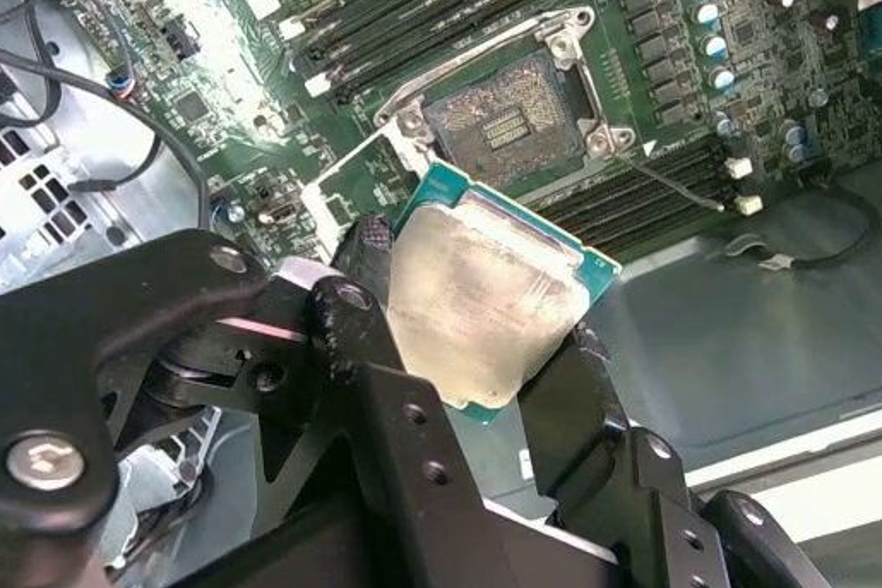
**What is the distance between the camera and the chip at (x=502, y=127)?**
About 30.4 centimetres

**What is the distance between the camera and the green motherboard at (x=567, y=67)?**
About 28.8 centimetres

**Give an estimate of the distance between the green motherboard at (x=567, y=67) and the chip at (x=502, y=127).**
About 3.7 centimetres

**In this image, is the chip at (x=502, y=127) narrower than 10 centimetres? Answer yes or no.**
Yes

